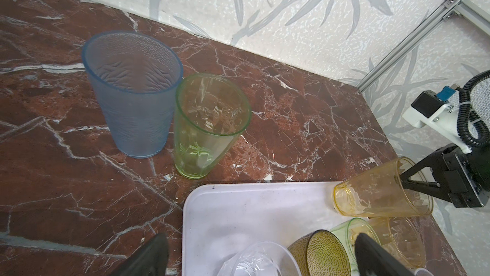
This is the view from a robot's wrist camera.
Query: tool tip to the lilac tray @ column 228, row 212, distance please
Answer in centimeters. Number only.
Result: 20.8
